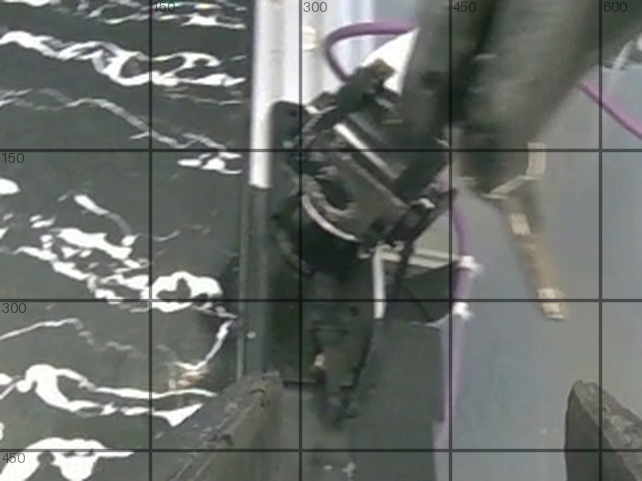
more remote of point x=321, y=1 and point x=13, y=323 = Point x=321, y=1.
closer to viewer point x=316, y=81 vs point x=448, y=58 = Point x=448, y=58.
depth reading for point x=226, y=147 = 0.593 meters.
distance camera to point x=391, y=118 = 0.456 meters.
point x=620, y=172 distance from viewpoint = 0.712 meters.
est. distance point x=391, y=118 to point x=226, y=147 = 0.168 meters.
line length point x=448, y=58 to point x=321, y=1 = 0.597 meters.
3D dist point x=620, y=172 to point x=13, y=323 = 0.472 meters.
